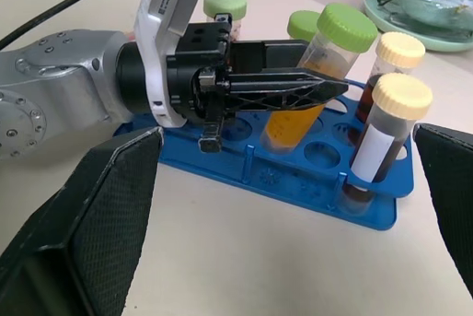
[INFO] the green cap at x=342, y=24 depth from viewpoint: 198 millimeters
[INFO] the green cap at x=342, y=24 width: 32 millimeters
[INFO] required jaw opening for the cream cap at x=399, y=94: 32 millimeters
